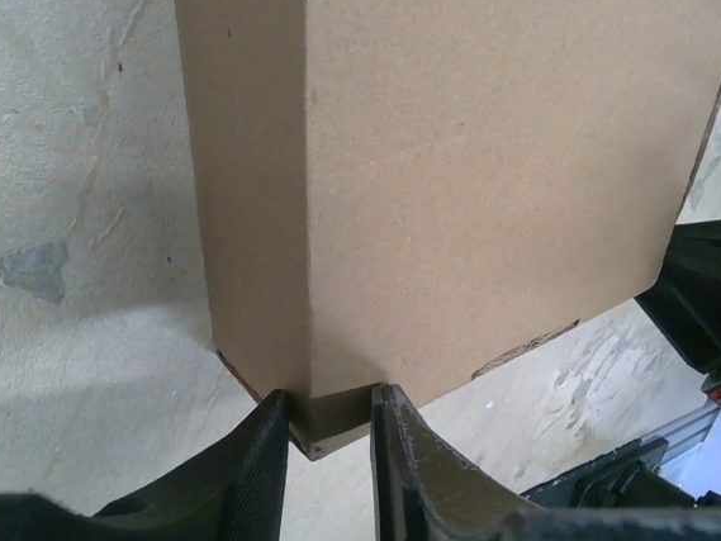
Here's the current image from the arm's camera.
Camera view: the box at pixel (x=447, y=138) left or right of the gripper? -> right
Along the tool's pointing axis, how far past the tip is the box at pixel (x=447, y=138), in centimeters? Leave out the unit. -> 2.7
